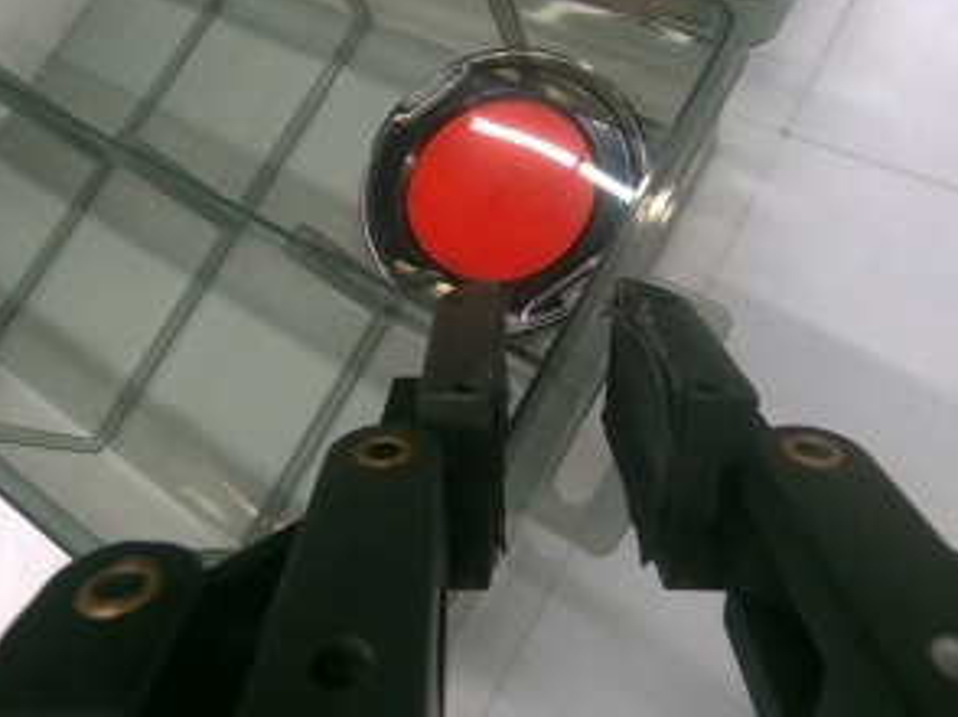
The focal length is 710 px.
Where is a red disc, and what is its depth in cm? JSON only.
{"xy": [500, 190], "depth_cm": 14.5}
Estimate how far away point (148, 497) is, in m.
0.16
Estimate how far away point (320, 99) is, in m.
0.18
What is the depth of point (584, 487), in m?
0.14
